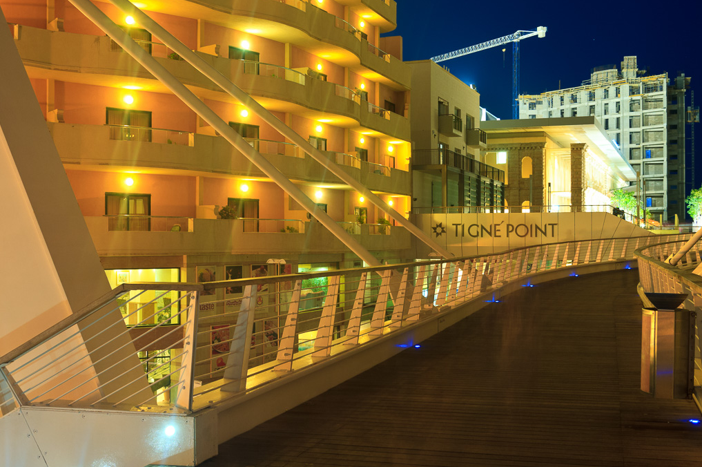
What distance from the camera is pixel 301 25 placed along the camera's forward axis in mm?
26918

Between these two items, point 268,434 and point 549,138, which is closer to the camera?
point 268,434

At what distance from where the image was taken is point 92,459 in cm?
501

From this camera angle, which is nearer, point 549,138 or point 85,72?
point 85,72

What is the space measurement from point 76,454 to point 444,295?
8923mm

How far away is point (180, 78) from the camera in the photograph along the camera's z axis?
23.2 meters

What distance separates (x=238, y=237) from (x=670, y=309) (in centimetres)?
1930

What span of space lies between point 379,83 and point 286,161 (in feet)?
38.6

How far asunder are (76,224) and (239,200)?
19.6 meters

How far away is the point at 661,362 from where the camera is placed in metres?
6.50

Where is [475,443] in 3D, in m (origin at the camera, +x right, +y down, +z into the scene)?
(0.93, 1.56, 5.35)

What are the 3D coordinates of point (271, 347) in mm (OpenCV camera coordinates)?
(-2679, 3841, 24537)

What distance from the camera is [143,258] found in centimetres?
2271

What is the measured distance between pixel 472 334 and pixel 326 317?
454cm

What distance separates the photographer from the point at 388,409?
6.52 m

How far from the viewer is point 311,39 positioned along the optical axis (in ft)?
92.3

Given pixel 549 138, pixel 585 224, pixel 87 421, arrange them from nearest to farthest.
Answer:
1. pixel 87 421
2. pixel 585 224
3. pixel 549 138

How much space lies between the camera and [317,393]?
23.7 ft

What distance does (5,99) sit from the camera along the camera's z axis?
6992 mm

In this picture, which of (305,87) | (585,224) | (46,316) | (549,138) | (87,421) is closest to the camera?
(87,421)

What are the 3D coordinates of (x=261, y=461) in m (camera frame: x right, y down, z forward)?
(-0.61, 1.58, 5.03)

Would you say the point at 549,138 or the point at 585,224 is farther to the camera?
the point at 549,138

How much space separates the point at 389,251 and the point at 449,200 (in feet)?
32.9
